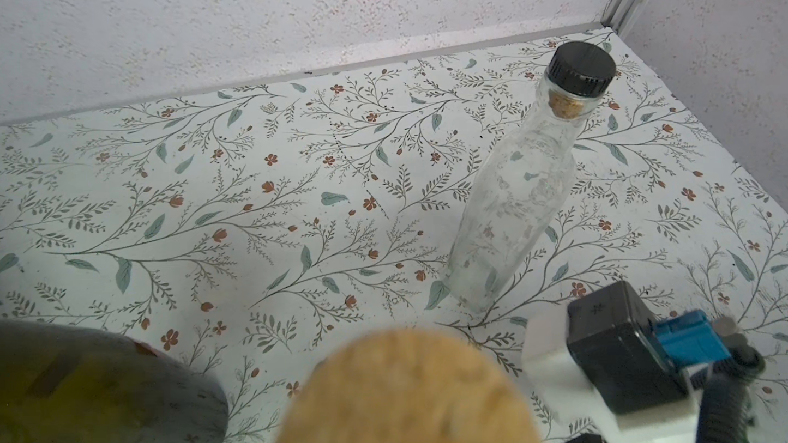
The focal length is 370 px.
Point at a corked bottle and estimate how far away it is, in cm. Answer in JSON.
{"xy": [524, 182], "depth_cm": 23.4}
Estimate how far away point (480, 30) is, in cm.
64.4
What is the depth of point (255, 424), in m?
0.313
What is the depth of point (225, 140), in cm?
47.6
